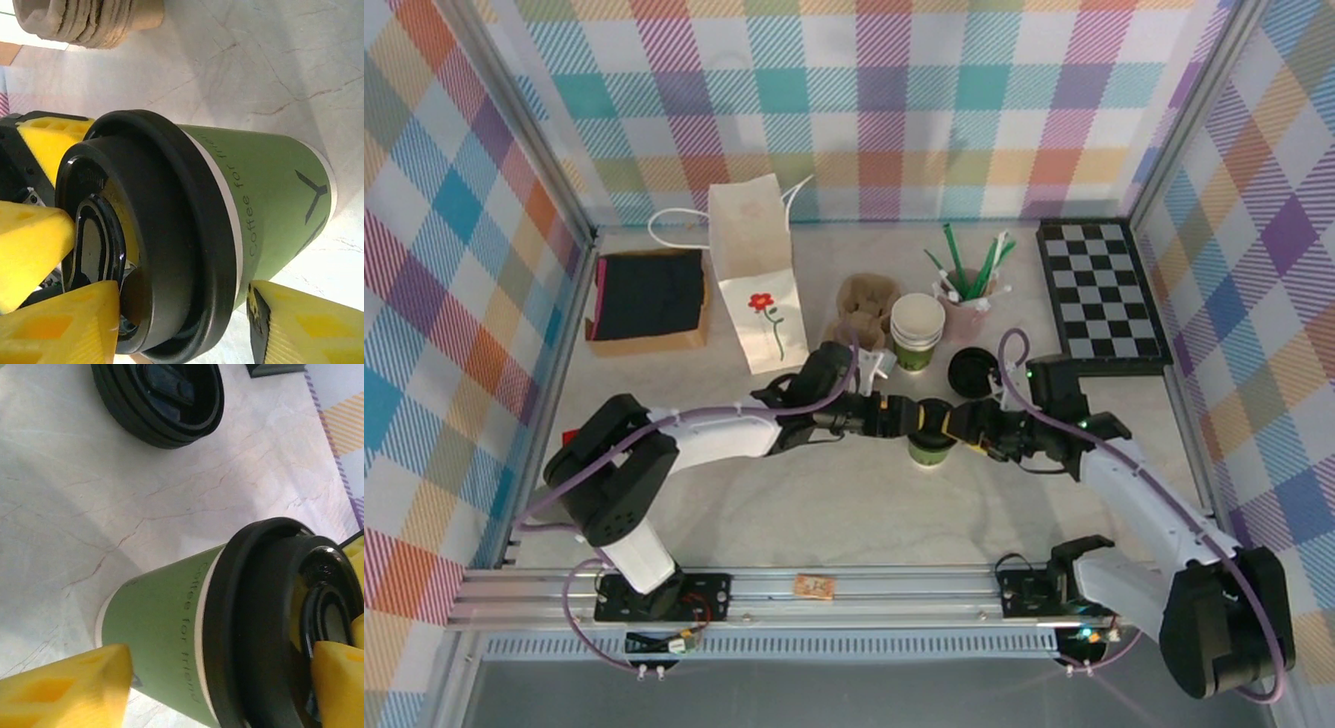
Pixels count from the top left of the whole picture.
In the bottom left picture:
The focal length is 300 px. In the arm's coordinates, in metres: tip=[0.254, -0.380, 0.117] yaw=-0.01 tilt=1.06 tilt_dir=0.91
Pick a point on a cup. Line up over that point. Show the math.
Cup: pixel (169, 637)
Spot straight below the gripper: (220, 659)
Offset right in the image ≈ -0.002 m
Offset up in the image ≈ 0.007 m
Image right, in the arm's axes = (cos(yaw), sin(yaw)) = (cos(-0.01), sin(-0.01)) = (1.000, -0.010)
Image up, in the arm's axes = (-sin(yaw), cos(yaw)) = (0.010, 1.000)
Move = offset right × image right + offset up × image up = -0.002 × (1.000, -0.010) + 0.007 × (0.010, 1.000) = (-0.002, 0.007) m
Goal = tip + move = (0.254, -0.380) + (-0.002, 0.007) = (0.252, -0.373) m
Length of the move = √((-0.002)² + 0.007²) = 0.007 m
Lined up before the move (within 0.02 m)? 0.007 < 0.02, so yes
